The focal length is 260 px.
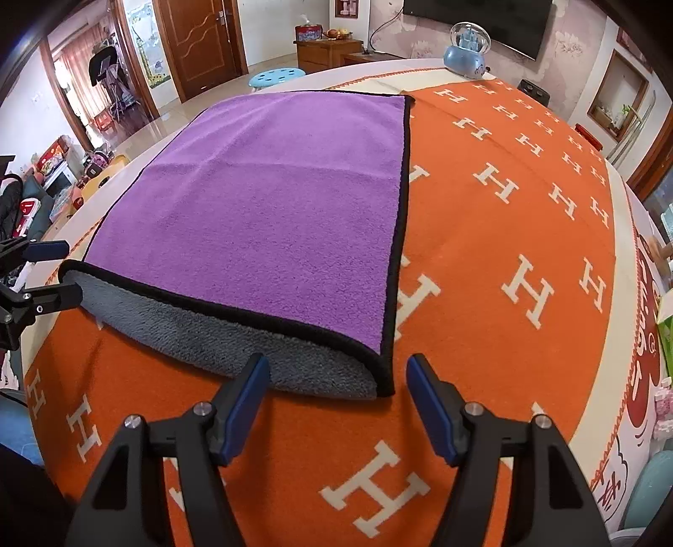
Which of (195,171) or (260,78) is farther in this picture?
(260,78)

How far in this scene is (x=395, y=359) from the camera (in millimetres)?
139

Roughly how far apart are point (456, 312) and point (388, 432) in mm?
84

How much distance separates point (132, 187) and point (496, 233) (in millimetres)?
365

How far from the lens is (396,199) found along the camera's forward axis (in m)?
0.185

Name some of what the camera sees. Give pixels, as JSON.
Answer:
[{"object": "blue snow-globe ornament", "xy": [467, 50]}]

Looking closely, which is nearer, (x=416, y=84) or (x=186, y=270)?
(x=186, y=270)

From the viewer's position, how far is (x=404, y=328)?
147 mm

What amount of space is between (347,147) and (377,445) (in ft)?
0.771

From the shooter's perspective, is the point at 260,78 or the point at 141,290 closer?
the point at 141,290

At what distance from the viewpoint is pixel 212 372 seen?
0.134 meters

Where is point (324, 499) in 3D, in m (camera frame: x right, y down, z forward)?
(-0.007, 0.113, 0.104)

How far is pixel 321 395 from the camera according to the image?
0.123 meters

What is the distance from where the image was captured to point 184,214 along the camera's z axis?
0.179m

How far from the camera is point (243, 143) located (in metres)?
0.218

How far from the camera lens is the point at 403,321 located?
149 millimetres

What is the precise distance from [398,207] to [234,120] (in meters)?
0.231

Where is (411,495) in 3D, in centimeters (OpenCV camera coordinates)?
(4.1, 11.4, 10.5)
